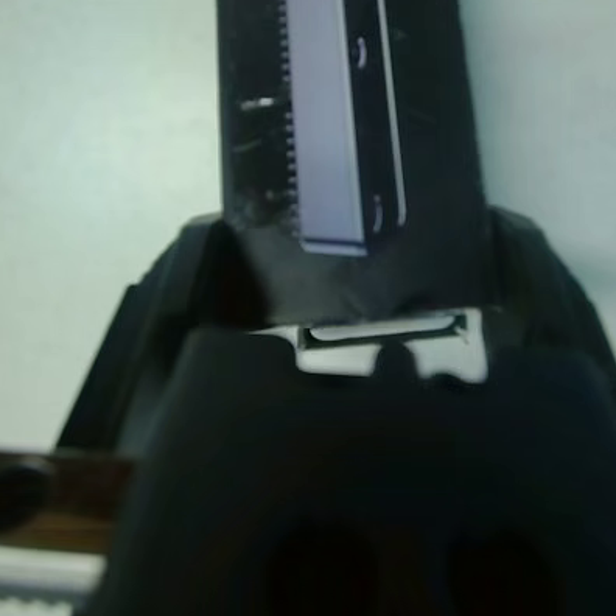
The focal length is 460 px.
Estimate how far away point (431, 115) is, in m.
0.10
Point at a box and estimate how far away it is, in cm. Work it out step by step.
Position in the image: (357, 203)
Opposite edges: (221, 104), (468, 93)
Apparent size = √((468 − 221)² + (104 − 93)²) = 247 px
Actual size ≈ 5.7 cm
Distance = focal length × actual size / apparent size = 460 × 5.7 / 247 = 10.6 cm
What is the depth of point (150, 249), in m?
0.16
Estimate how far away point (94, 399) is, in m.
0.07
